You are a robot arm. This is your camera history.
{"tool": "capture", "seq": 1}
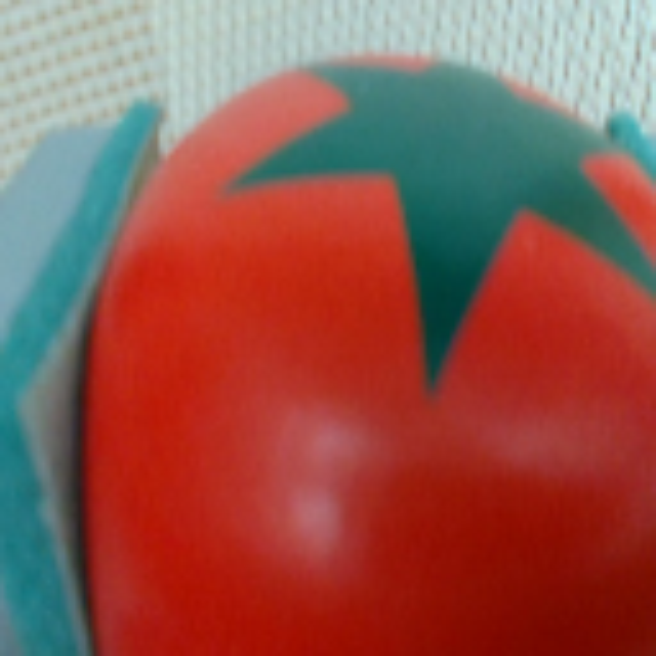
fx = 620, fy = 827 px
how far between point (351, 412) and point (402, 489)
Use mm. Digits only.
5
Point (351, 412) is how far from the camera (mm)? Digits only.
45
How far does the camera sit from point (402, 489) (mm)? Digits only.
44
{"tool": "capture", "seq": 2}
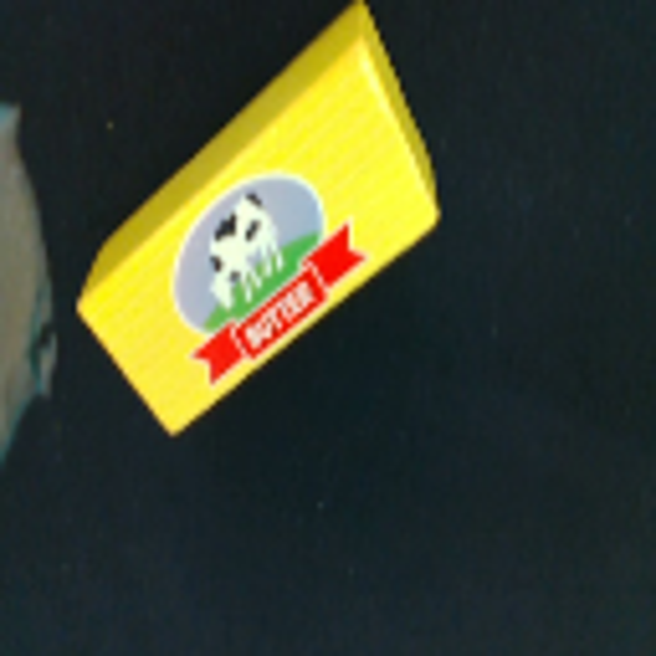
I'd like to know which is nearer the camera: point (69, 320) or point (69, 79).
point (69, 79)
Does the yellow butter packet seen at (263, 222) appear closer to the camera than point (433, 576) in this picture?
yes
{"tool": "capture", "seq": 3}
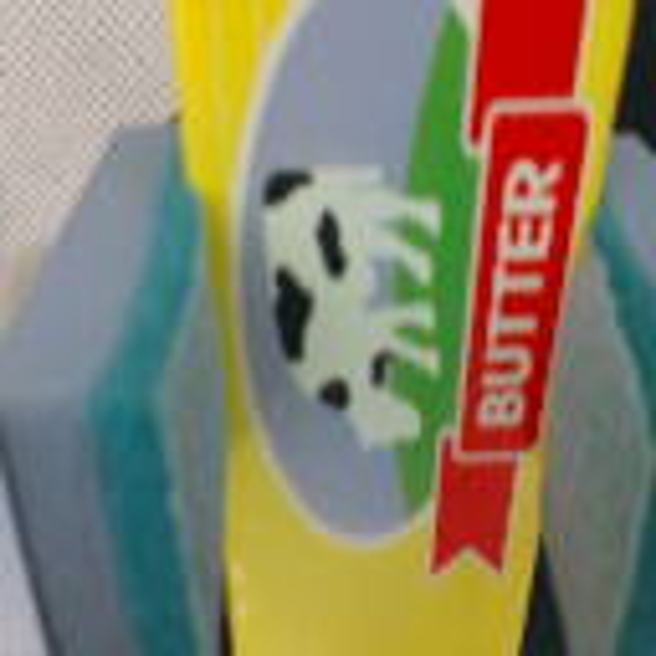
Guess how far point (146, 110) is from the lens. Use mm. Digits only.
154
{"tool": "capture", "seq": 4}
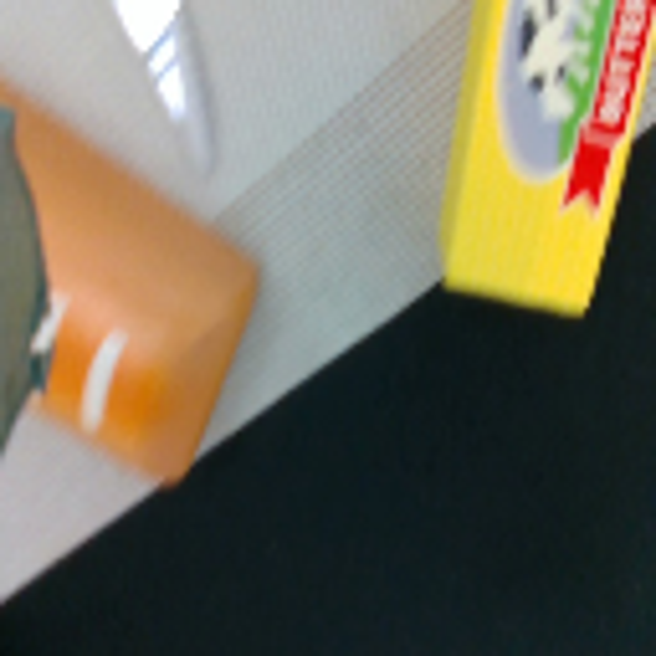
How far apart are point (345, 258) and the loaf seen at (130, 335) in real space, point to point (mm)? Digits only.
55
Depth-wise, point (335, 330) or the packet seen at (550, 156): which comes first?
packet seen at (550, 156)
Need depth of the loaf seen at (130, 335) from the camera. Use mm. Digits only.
145
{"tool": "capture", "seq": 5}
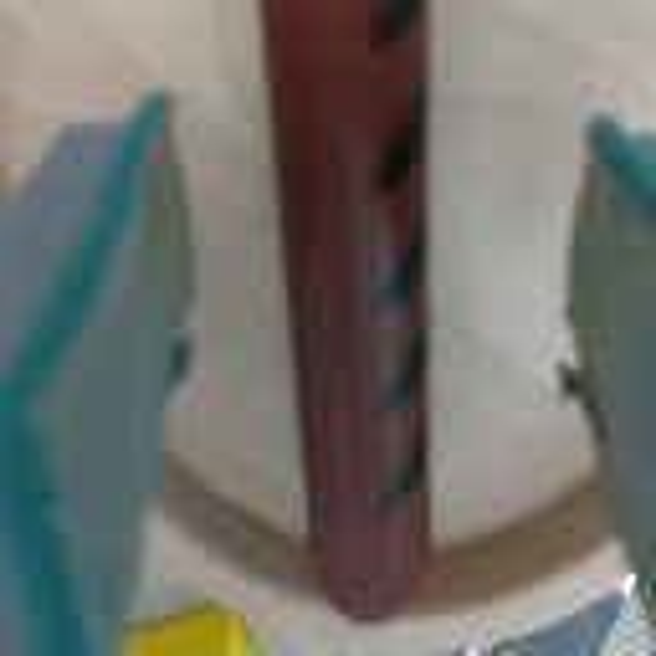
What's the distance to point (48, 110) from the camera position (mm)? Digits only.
87
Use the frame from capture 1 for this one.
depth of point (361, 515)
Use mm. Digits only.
44
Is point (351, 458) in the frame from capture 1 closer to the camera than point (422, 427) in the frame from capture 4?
yes
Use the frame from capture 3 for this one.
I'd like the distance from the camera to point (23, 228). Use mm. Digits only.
164
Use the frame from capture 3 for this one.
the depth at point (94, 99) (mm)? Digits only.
153
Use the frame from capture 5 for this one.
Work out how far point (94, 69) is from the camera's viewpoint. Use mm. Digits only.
86
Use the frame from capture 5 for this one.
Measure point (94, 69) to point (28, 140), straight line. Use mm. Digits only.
12
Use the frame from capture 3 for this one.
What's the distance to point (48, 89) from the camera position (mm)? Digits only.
153
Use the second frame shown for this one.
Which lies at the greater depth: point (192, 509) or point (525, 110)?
point (192, 509)
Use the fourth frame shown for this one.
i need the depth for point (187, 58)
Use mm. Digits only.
144
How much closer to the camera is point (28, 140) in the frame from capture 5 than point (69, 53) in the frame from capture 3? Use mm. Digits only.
63
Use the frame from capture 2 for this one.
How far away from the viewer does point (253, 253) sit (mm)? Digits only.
129
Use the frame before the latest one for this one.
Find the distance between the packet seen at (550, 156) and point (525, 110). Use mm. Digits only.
9
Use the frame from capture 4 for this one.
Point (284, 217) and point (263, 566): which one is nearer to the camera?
point (284, 217)
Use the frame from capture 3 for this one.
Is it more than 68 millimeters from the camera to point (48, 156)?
yes
